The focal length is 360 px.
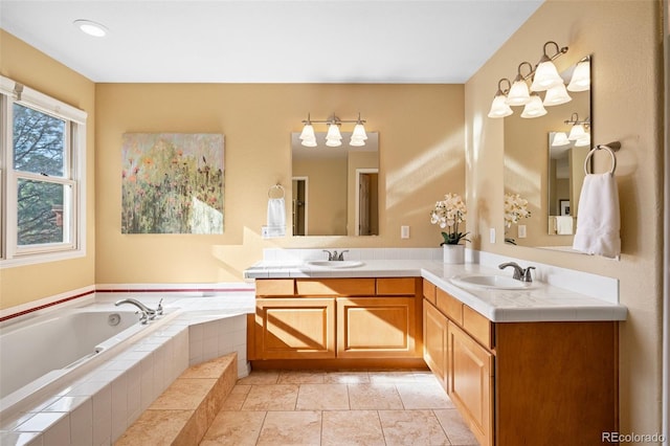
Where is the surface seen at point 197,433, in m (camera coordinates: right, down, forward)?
(-0.72, 1.10, 1.88)

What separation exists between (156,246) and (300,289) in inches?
57.0

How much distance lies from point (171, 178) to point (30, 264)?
1.17 m

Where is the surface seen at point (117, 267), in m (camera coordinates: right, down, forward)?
(-1.93, 0.40, 3.21)

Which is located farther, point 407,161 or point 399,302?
point 407,161

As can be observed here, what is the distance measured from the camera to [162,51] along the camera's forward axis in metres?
2.62

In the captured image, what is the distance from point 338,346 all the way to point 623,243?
1.87 m

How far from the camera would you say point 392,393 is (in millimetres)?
2477

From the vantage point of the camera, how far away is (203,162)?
10.5ft

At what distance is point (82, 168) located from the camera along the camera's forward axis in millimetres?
3010

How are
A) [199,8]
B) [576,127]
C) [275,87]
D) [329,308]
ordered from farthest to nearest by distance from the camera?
[275,87], [329,308], [199,8], [576,127]

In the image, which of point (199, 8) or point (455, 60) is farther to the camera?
point (455, 60)

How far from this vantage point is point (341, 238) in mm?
3246

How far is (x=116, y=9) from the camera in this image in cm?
212

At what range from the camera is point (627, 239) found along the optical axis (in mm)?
1487

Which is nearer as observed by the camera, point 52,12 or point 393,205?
point 52,12

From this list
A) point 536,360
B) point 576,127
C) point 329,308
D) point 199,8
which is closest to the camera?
point 536,360

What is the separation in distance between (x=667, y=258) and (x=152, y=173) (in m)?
3.43

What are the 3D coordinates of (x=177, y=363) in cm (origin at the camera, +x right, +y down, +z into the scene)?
(-97, 86, 222)

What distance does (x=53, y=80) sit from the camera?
8.96ft

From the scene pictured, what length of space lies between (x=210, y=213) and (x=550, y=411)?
9.04 ft

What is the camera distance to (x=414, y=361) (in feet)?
9.39

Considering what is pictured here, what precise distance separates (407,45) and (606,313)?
6.65 feet
